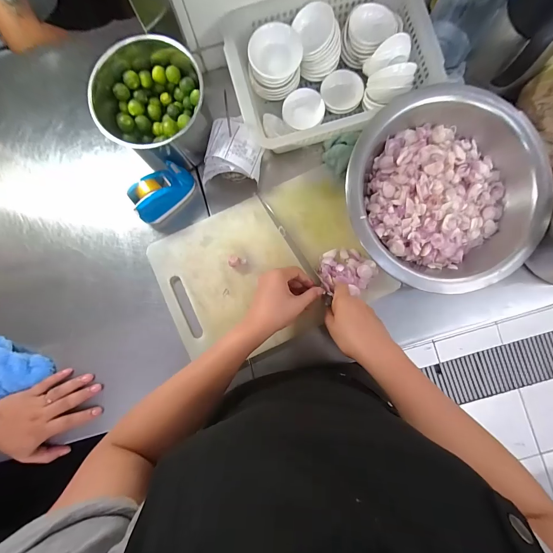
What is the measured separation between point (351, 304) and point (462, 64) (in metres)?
0.473

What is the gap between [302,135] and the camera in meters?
0.505

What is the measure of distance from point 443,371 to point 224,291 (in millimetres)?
1265

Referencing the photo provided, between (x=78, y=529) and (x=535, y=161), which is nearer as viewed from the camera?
(x=78, y=529)

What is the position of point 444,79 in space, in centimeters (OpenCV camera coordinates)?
(26.0, -30.2, 47.5)

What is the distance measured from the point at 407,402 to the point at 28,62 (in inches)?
34.75

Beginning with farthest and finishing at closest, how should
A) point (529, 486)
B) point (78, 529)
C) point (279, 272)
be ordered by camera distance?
1. point (279, 272)
2. point (529, 486)
3. point (78, 529)

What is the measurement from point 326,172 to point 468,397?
4.454 feet

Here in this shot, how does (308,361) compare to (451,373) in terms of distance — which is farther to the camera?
(451,373)

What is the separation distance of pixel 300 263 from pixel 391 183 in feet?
0.627

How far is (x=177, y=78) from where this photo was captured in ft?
1.698

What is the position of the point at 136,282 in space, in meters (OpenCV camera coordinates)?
(-0.257, 0.013, 0.546)

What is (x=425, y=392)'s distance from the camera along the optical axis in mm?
357

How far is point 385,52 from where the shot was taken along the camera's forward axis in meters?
0.489

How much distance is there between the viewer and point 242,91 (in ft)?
1.563

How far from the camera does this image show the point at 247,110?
476mm

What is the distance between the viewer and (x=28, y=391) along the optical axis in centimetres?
49.1

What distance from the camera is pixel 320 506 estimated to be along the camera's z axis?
0.170 meters

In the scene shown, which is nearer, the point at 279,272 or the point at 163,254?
the point at 279,272

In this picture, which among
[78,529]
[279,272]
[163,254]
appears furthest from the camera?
[163,254]

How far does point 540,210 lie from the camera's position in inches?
18.21

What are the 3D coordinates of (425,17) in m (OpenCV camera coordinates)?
(0.231, -0.399, 0.481)

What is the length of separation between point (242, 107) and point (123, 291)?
0.376m
